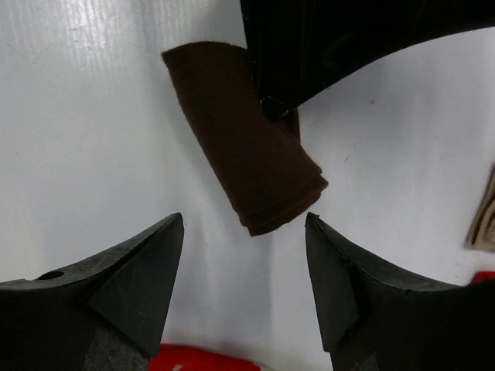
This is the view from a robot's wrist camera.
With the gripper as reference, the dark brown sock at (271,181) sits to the right.
